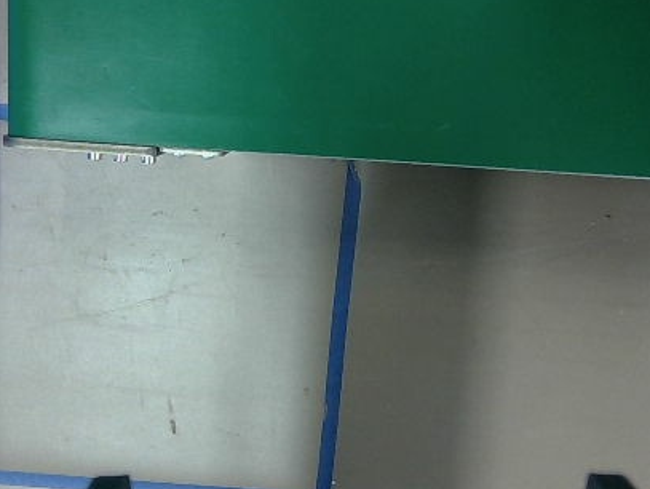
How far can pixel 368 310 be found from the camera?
475 millimetres

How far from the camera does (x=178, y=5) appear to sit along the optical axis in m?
0.368

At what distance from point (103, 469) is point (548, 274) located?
316 millimetres

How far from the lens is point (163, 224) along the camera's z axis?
460 millimetres

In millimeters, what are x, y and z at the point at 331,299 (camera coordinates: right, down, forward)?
(4, 35, 473)

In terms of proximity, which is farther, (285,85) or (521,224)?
(521,224)

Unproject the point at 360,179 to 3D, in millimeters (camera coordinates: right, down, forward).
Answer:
(22, -40, 458)

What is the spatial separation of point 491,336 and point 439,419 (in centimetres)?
6.5

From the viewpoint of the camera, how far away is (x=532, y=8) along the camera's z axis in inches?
14.84

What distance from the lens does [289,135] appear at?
15.05 inches

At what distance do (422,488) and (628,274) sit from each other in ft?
0.635

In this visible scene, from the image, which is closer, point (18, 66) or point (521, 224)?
point (18, 66)

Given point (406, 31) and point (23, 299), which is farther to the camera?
point (23, 299)

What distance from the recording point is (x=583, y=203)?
0.466 m

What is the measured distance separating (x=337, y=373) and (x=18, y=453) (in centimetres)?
21.6

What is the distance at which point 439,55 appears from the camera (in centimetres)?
37.9

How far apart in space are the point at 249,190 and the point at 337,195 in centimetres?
5.5

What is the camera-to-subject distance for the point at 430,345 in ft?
1.577

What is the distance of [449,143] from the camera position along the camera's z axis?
387mm

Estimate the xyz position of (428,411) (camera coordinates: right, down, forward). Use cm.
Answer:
(6.8, 10.9, 48.9)

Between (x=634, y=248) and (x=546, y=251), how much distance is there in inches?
2.19
